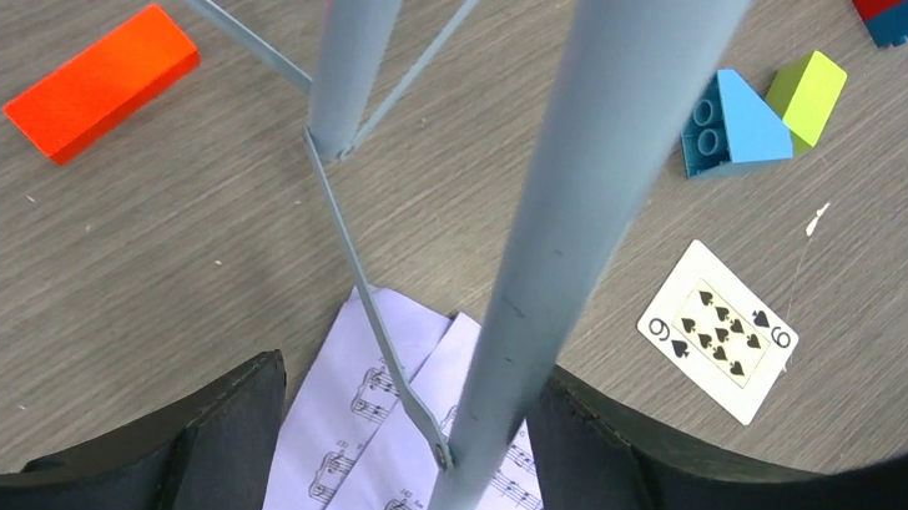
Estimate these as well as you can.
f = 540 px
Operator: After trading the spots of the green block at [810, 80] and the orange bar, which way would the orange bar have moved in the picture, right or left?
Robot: Right.
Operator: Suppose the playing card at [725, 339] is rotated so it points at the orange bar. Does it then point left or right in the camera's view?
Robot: Left.
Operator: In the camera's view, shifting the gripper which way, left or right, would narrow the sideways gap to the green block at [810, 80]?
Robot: Right.
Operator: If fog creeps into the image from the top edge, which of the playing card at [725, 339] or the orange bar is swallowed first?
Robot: The orange bar.
